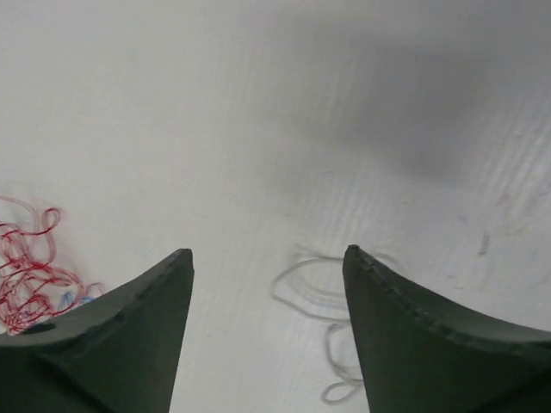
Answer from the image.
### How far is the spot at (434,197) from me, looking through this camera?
18 cm

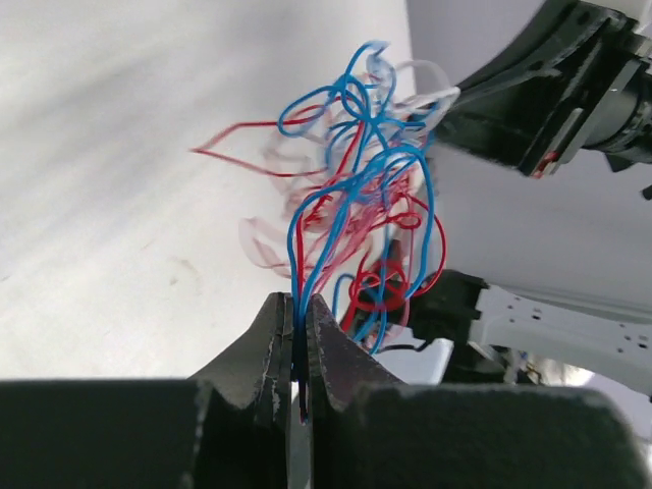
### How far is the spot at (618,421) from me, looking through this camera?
3 cm

